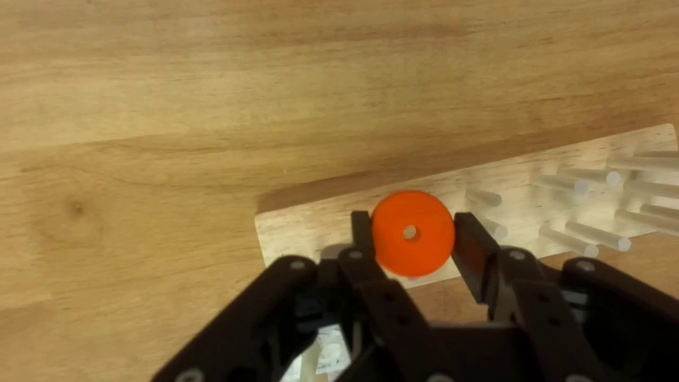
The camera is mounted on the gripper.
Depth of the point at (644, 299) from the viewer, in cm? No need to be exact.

roughly 10 cm

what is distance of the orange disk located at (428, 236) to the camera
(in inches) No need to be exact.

roughly 7 in

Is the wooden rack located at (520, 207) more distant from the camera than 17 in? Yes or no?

no

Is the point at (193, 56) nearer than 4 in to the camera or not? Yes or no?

no

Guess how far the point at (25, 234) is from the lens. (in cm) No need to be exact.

roughly 19 cm

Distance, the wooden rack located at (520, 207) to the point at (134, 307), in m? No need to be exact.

roughly 0.20 m

